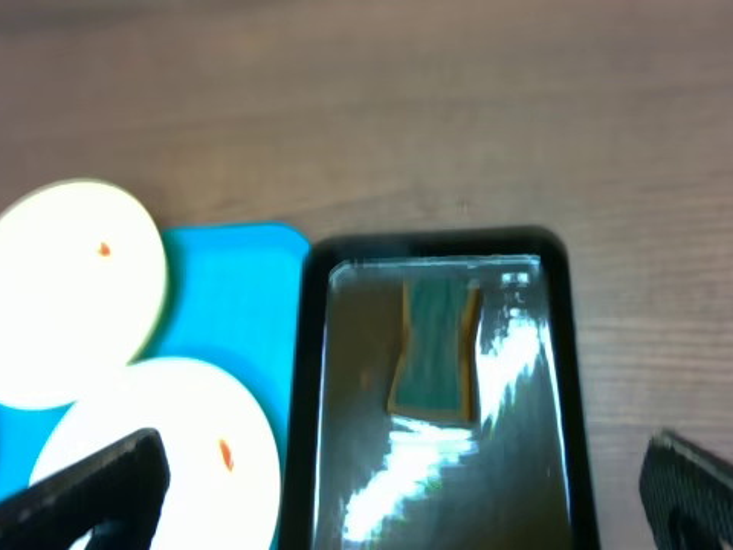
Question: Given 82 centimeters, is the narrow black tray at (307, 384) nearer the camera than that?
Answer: Yes.

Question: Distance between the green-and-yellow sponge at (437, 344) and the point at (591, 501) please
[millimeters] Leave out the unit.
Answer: 144

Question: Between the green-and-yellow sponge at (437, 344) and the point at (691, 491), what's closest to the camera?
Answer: point at (691, 491)

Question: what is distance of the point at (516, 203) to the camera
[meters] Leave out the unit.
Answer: 0.406

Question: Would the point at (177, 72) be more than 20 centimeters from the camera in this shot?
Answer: Yes.

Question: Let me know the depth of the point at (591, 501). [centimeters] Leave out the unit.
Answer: 30.3

